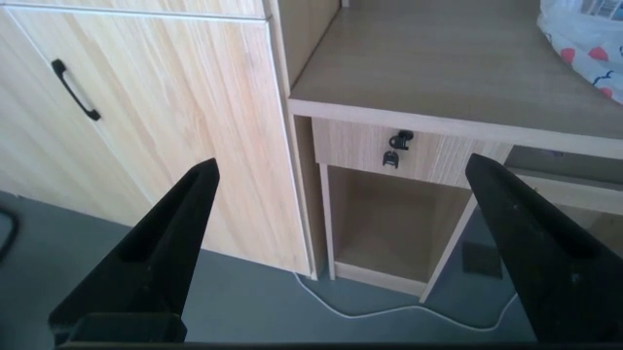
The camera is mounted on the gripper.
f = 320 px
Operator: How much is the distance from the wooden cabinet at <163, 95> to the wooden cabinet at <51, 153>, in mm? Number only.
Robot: 493
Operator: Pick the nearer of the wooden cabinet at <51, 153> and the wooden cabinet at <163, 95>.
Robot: wooden cabinet at <163, 95>
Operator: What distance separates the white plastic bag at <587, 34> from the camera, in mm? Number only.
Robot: 436
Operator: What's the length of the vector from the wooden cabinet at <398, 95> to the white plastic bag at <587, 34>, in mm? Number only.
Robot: 266
